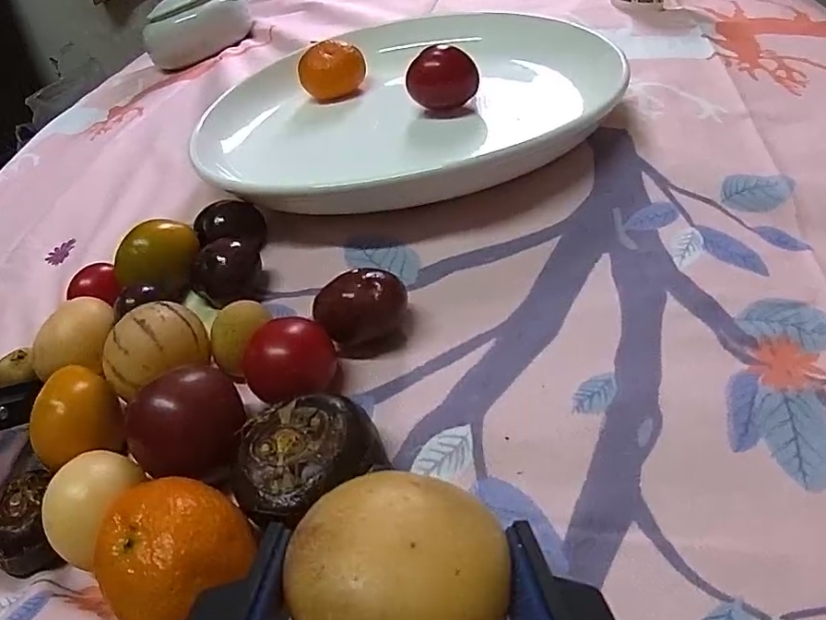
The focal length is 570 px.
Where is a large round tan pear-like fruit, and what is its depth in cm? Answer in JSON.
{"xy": [396, 582], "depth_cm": 9.4}
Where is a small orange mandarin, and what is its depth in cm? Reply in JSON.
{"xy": [332, 69], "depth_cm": 32.4}
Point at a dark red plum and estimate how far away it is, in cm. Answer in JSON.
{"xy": [442, 79], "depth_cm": 27.3}
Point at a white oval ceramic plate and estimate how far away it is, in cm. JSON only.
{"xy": [316, 160], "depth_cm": 29.5}
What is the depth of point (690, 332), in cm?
17.3
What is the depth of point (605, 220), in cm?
22.1
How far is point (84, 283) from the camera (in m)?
0.244
